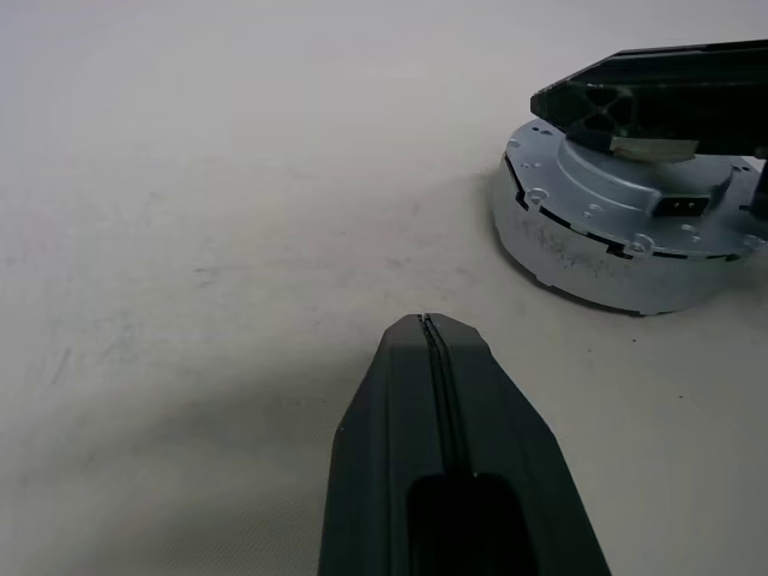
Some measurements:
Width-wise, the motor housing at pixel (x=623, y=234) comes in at forty-nine millimetres.
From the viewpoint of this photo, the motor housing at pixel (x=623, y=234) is one hundred forty-four millimetres away.
